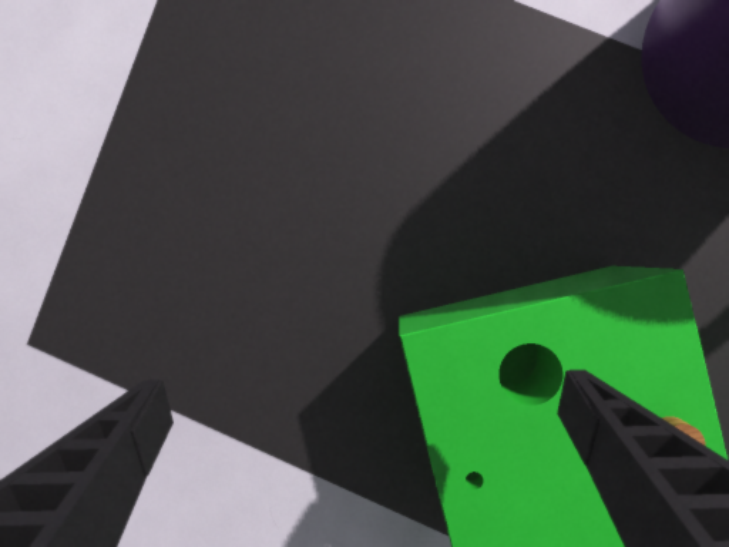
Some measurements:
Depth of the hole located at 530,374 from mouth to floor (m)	0.03 metres
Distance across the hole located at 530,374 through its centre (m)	0.02 metres
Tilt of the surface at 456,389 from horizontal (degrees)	0 deg
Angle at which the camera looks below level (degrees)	85 deg
